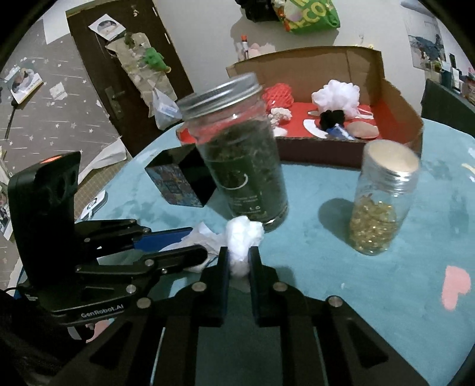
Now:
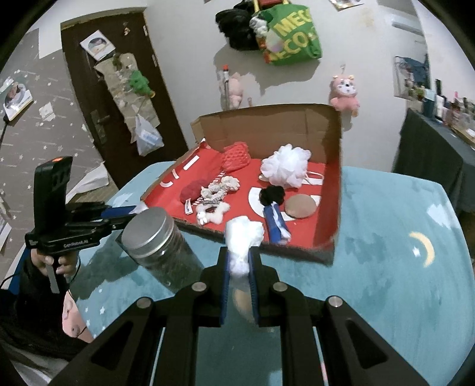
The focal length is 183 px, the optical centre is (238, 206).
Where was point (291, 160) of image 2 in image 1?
[345, 89]
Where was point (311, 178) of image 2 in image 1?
[361, 114]
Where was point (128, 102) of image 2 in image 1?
[143, 77]
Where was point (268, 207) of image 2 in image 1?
[332, 128]
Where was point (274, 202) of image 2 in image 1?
[337, 124]
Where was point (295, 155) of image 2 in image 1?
[347, 86]
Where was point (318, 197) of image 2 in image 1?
[375, 126]
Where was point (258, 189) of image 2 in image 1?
[312, 120]
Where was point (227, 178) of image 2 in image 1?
[277, 109]
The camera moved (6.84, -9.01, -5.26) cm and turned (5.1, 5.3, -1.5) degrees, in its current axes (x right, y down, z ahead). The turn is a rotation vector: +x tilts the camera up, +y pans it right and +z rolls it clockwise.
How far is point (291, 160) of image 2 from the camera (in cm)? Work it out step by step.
In image 1: (345, 89)
Lens distortion: too large to triangulate
Depth ≈ 30.5 cm
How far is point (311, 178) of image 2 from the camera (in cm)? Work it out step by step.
In image 1: (361, 114)
Lens distortion: too large to triangulate
Depth ≈ 34.8 cm
